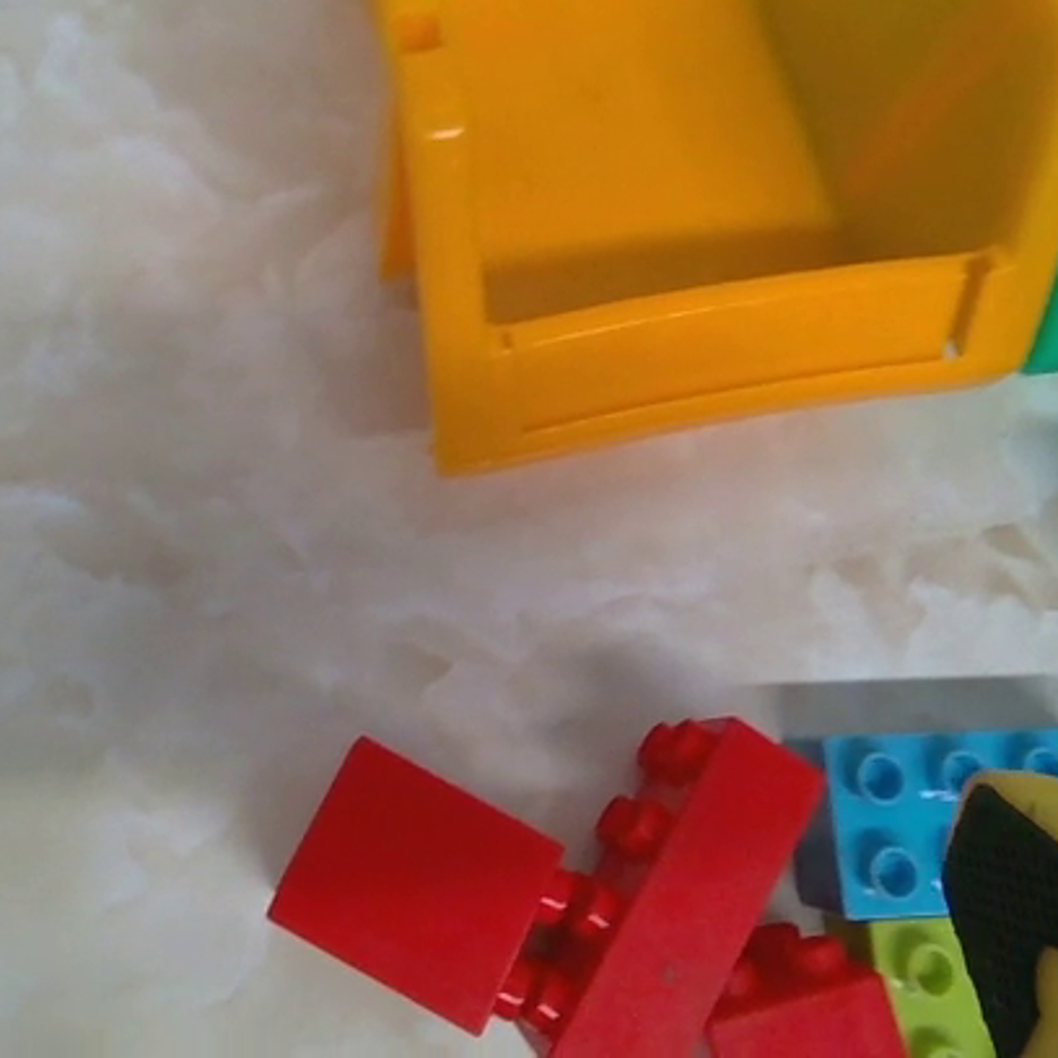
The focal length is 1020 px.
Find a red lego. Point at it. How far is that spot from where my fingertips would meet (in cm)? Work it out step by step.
Where the fingertips would meet: pixel (445, 816), depth ~ 9.4 cm
Red lego: pixel (797, 999), depth ~ 16.3 cm
Forward = object depth - fingertip depth = 16.3 - 9.4 = 6.9 cm
Right of the fingertips ~ 5.7 cm
Down from the fingertips ~ 5.5 cm
Total distance = sqrt(forward**2 + right**2 + down**2) = sqrt(6.9**2 + 5.7**2 + 5.5**2) = 10.5 cm
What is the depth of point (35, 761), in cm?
19.1
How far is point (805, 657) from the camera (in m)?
0.211
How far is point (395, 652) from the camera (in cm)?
20.3
